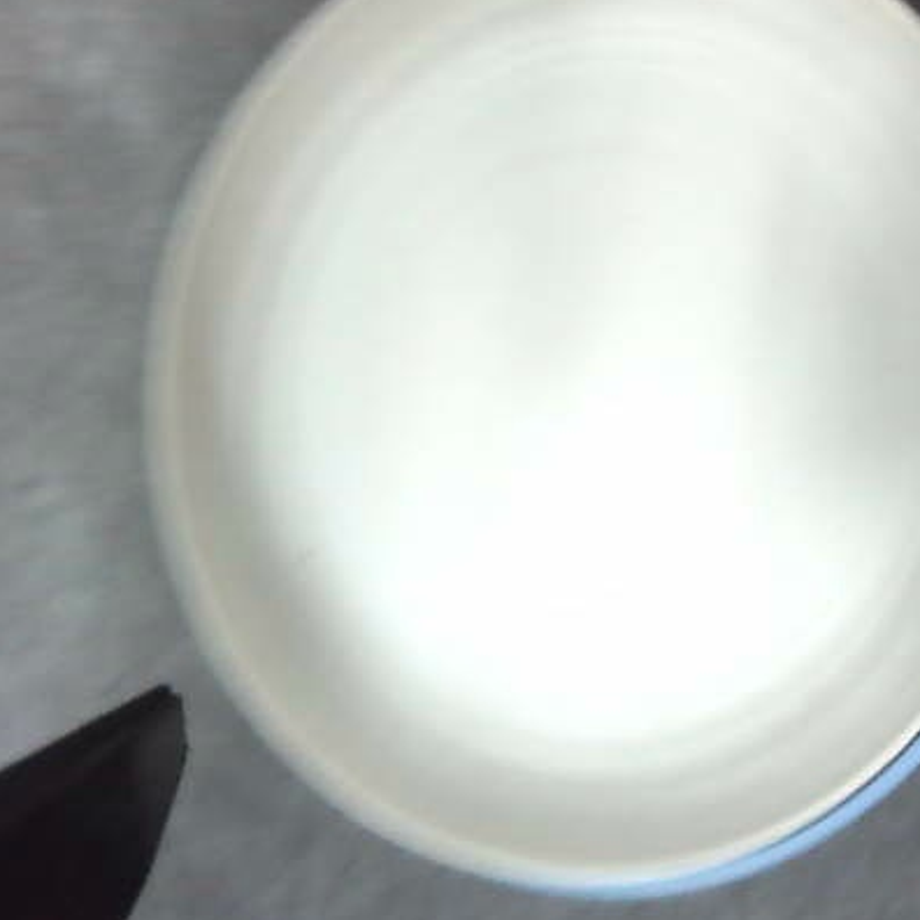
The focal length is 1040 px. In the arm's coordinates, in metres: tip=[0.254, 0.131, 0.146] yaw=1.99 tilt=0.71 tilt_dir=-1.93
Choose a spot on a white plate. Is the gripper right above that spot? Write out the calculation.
White plate: pixel (607, 365)
Spot straight below the gripper: (841, 661)
Error right in the picture ≈ -0.054 m
Error up in the picture ≈ 0.066 m
Picture right, in the arm's axes = (cos(yaw), sin(yaw)) = (cos(1.99), sin(1.99)) = (-0.407, 0.913)
Picture up, in the arm's axes = (-sin(yaw), cos(yaw)) = (-0.913, -0.407)
Move = error right × picture right + error up × picture up = -0.054 × (-0.407, 0.913) + 0.066 × (-0.913, -0.407) = (-0.038, -0.076) m
Goal = tip + move = (0.254, 0.131) + (-0.038, -0.076) = (0.216, 0.055) m
Length of the move = √((-0.038)² + (-0.076)²) = 0.085 m
Lined up (within 0.02 m)? 0.085 ≥ 0.02, so no
